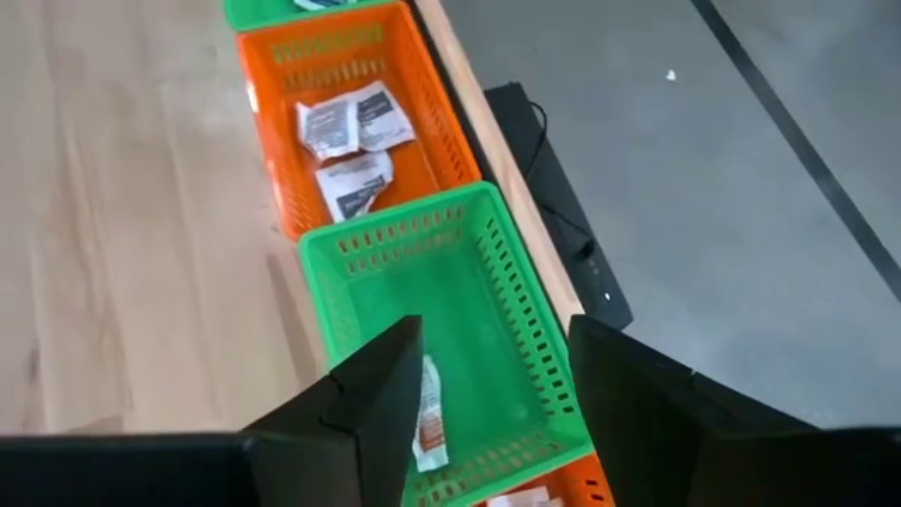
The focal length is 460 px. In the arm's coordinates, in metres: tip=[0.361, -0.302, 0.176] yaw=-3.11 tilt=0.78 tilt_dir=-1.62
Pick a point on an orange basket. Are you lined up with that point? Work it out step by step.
Orange basket: at (311, 58)
Going straight down, the gripper lands at: (454, 404)
Offset right in the picture ≈ -0.103 m
Offset up in the picture ≈ 0.224 m
Picture right, in the arm's axes = (cos(yaw), sin(yaw)) = (cos(-3.11), sin(-3.11)) = (-1.000, -0.032)
Picture up, in the arm's axes = (-sin(yaw), cos(yaw)) = (0.032, -1.000)
Move = offset right * picture right + offset up * picture up = -0.103 * (-1.000, -0.032) + 0.224 * (0.032, -1.000) = (0.110, -0.221) m
Target = tip + move = (0.361, -0.302) + (0.110, -0.221) = (0.471, -0.523) m
Distance to move = sqrt(0.110^2 + (-0.221)^2) = 0.247 m
Lined up (within 0.02 m)? 0.247 >= 0.02, so no
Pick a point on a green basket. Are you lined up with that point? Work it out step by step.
Green basket: at (427, 259)
Going straight down, the gripper lands at: (454, 404)
Offset right in the picture ≈ -0.019 m
Offset up in the picture ≈ 0.090 m
Picture right, in the arm's axes = (cos(yaw), sin(yaw)) = (cos(-3.11), sin(-3.11)) = (-1.000, -0.032)
Picture up, in the arm's axes = (-sin(yaw), cos(yaw)) = (0.032, -1.000)
Move = offset right * picture right + offset up * picture up = -0.019 * (-1.000, -0.032) + 0.090 * (0.032, -1.000) = (0.022, -0.089) m
Target = tip + move = (0.361, -0.302) + (0.022, -0.089) = (0.383, -0.391) m
Distance to move = sqrt(0.022^2 + (-0.089)^2) = 0.092 m
Lined up (within 0.02 m)? 0.092 >= 0.02, so no
